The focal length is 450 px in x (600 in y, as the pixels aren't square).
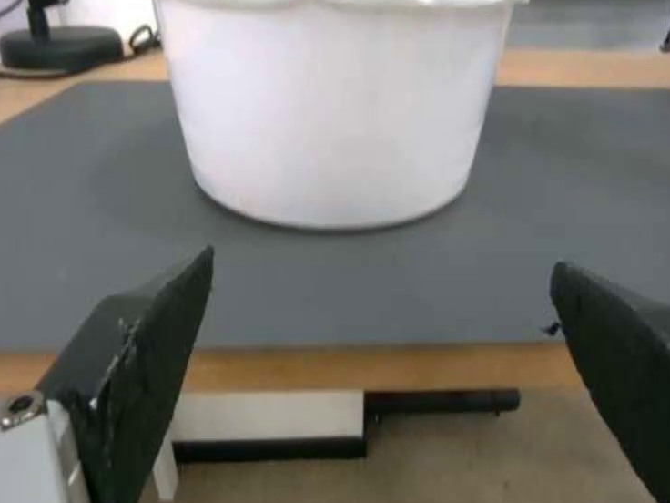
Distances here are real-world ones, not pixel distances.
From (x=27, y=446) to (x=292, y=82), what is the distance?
164mm

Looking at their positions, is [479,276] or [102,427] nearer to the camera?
[102,427]

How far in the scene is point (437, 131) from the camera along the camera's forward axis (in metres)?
0.238

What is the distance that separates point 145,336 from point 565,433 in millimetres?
1308

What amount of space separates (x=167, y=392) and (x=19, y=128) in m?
0.378

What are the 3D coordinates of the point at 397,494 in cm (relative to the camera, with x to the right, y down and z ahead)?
(15.0, 43.5, 102.8)

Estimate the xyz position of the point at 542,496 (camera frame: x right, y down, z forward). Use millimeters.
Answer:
(497, 440, 1018)

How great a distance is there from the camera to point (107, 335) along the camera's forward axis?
8.9 centimetres

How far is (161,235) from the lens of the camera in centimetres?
24.4

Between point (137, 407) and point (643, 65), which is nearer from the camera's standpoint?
point (137, 407)

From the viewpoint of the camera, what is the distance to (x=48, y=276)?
0.695 feet

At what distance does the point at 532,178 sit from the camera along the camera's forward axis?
12.01 inches

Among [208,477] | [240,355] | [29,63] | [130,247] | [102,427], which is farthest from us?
[208,477]

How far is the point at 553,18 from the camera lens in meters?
2.789

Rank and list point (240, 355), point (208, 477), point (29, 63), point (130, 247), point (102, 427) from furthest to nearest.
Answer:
1. point (208, 477)
2. point (29, 63)
3. point (130, 247)
4. point (240, 355)
5. point (102, 427)

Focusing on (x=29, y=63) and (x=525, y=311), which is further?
(x=29, y=63)

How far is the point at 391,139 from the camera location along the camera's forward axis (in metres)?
0.228

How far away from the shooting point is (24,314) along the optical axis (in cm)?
19.1

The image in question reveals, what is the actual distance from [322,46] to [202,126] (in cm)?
8.3

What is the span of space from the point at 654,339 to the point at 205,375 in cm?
15.8

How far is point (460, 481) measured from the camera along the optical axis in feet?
3.450

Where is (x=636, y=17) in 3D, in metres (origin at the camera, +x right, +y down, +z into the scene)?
(1.932, -1.119, 2.787)

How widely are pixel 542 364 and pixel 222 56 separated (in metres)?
0.180
